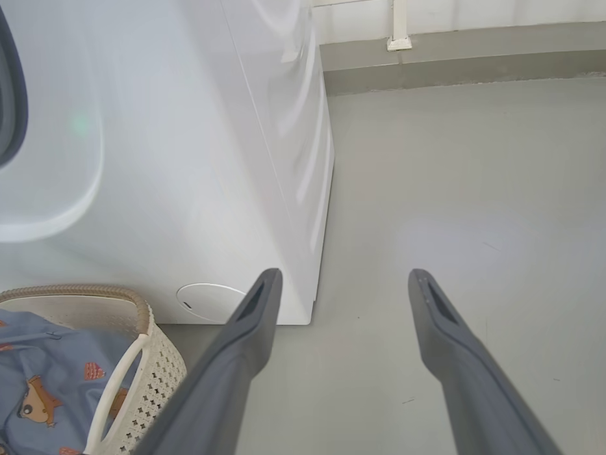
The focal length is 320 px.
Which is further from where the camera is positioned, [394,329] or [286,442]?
[394,329]

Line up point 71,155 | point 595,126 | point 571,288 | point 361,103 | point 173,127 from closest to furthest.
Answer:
point 173,127, point 71,155, point 571,288, point 595,126, point 361,103

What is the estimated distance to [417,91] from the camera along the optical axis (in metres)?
0.88

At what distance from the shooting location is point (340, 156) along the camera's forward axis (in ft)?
2.38

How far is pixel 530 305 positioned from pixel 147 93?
490 millimetres

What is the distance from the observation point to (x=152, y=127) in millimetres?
223

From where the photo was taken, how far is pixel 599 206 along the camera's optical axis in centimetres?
49.6

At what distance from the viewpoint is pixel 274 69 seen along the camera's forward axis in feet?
0.98

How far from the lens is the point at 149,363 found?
34.0cm

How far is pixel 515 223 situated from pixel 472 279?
14.5 centimetres

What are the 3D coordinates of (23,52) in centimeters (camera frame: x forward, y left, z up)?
(21.5, 18.0, 11.2)

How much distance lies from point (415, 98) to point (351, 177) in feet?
1.23

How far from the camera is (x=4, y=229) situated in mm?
360

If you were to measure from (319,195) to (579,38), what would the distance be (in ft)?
3.03

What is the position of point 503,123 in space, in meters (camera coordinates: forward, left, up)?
(0.709, -0.465, 0.243)

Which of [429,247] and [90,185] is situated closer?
[90,185]

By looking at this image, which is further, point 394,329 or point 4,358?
point 394,329

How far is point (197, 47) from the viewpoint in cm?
18.2

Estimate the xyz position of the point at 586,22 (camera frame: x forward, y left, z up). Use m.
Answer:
(0.862, -0.851, 0.620)

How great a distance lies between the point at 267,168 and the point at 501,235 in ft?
1.37

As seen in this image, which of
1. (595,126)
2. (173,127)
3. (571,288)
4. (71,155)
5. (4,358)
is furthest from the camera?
(595,126)

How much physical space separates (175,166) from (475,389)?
238 millimetres

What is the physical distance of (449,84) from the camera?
34.49 inches
